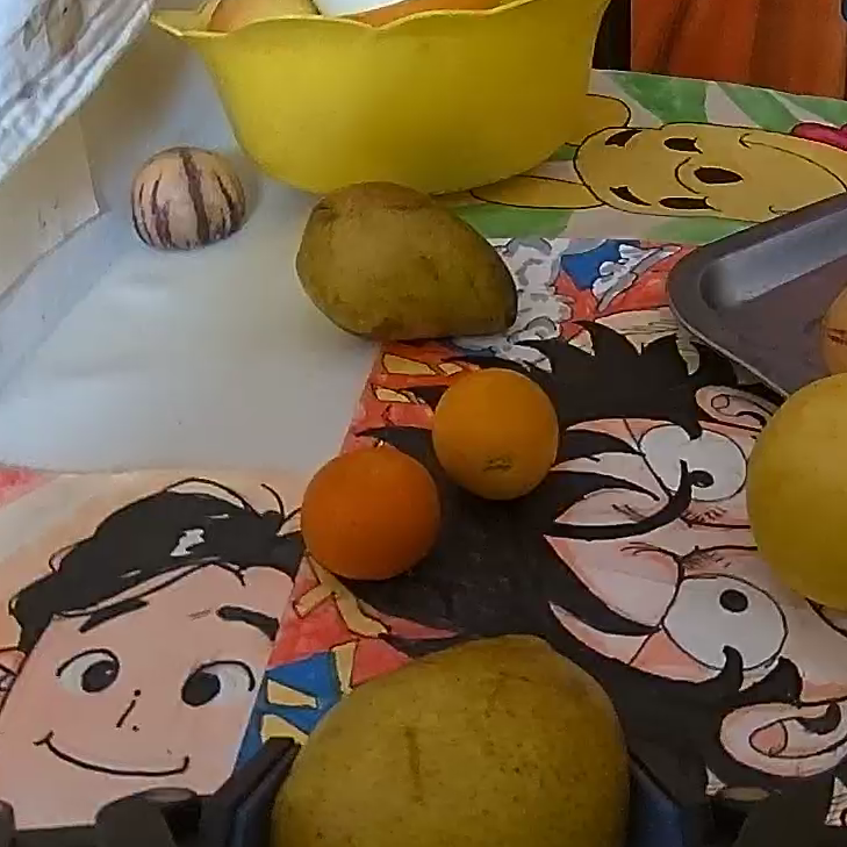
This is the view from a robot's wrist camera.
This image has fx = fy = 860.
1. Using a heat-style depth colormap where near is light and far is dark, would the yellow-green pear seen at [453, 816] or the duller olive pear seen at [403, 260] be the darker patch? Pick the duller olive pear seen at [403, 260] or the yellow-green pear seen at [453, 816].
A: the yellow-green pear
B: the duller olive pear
B
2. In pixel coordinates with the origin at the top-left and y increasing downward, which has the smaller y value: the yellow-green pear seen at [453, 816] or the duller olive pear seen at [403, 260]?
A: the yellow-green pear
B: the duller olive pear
B
